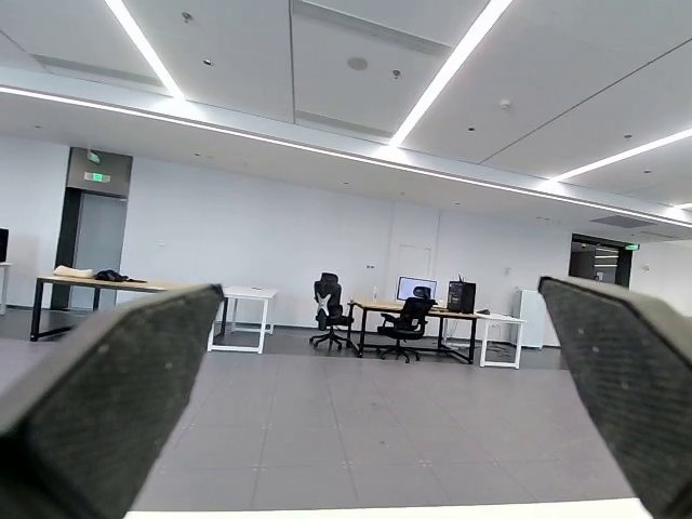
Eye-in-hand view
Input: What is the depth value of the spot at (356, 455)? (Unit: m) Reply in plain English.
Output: In camera coordinates, the spot at (356, 455) has a depth of 1.82 meters.
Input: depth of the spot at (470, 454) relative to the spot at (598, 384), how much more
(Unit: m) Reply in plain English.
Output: Relative to the spot at (598, 384), the spot at (470, 454) is further back by 1.90 meters.
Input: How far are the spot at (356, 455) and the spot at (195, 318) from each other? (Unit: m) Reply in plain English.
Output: A string stretched from the spot at (356, 455) to the spot at (195, 318) would measure 2.01 meters.
